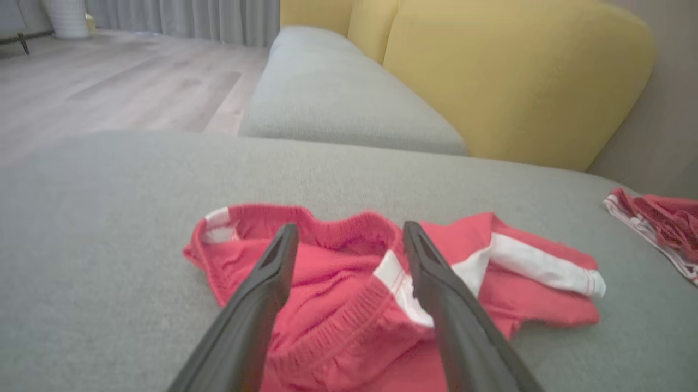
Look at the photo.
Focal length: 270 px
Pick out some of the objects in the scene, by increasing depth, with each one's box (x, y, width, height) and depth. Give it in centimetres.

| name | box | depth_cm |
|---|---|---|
| red and white shirt | [184, 205, 422, 187] | 13.7 |
| yellow and gray sofa | [240, 0, 415, 171] | 54.3 |
| gray curtain | [87, 0, 193, 47] | 303.0 |

